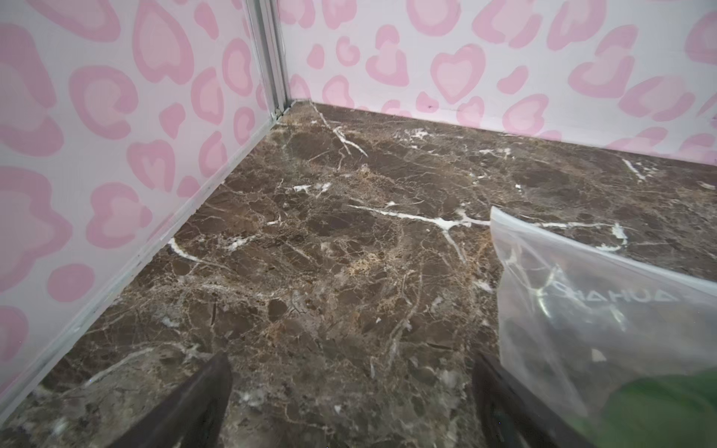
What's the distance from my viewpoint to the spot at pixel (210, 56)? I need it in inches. 12.8
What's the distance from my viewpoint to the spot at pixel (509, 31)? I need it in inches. 12.7
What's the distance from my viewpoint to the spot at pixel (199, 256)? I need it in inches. 9.1
